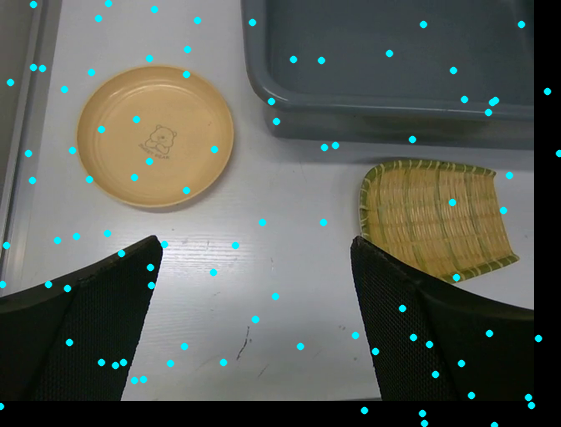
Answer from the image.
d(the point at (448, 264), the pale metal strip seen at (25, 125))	22.9in
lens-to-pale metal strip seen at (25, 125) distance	16.8in
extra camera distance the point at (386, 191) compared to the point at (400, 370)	13.8in
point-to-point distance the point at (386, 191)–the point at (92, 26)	18.6in
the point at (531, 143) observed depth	18.4in
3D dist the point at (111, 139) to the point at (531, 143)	23.0in
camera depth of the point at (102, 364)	3.8in
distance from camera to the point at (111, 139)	16.7in
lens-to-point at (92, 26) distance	18.2in
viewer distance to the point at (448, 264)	16.6in
